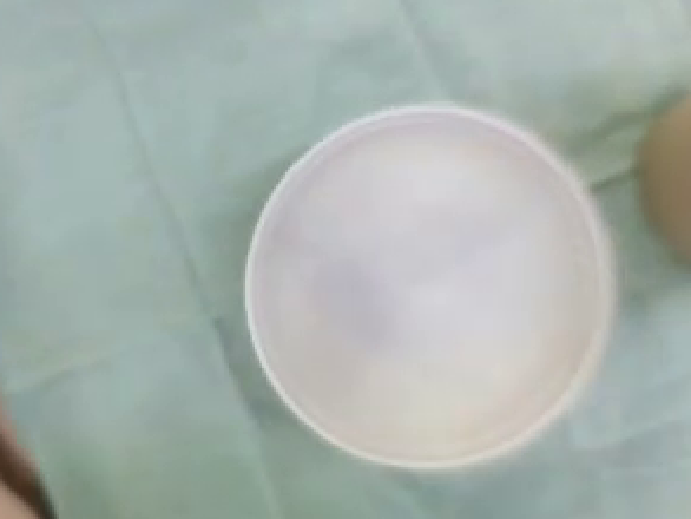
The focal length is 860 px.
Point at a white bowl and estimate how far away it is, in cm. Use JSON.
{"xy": [432, 291], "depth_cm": 30.6}
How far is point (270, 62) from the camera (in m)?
0.314
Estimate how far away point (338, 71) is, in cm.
31.4
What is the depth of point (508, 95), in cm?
31.0
